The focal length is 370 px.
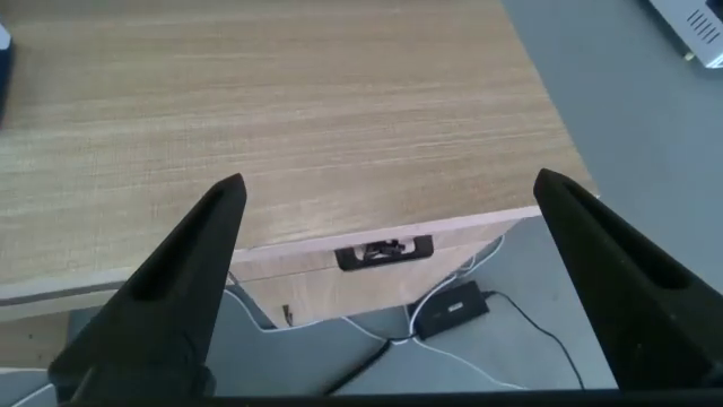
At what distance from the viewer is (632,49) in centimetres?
176.3

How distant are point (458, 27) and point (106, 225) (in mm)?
431

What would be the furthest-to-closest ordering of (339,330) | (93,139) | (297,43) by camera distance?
1. (339,330)
2. (297,43)
3. (93,139)

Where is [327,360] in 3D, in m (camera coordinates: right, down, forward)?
(-0.085, 0.405, 0.957)

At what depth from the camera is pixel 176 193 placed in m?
0.304

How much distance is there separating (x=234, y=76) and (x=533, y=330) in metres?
1.078

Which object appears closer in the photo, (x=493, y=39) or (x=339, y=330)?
(x=493, y=39)

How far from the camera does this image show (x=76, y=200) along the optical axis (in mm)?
287

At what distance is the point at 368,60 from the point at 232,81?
14.7cm

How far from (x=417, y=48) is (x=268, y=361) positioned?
821 mm

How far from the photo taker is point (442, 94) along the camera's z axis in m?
0.403

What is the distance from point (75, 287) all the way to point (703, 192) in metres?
1.944

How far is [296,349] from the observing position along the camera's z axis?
0.952 metres

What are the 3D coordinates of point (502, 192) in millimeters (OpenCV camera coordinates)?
(141, -11, 366)

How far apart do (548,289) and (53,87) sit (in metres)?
1.257

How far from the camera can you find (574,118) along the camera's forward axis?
1.515 metres

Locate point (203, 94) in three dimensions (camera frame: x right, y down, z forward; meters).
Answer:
(-0.148, -0.105, 0.350)

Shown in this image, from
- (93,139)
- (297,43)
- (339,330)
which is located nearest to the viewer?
(93,139)

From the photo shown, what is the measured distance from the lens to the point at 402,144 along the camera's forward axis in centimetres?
36.6

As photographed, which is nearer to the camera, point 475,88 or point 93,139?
point 93,139

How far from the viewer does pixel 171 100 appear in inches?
13.44

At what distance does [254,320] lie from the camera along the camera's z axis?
960 mm

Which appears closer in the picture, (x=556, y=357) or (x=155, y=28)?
(x=155, y=28)
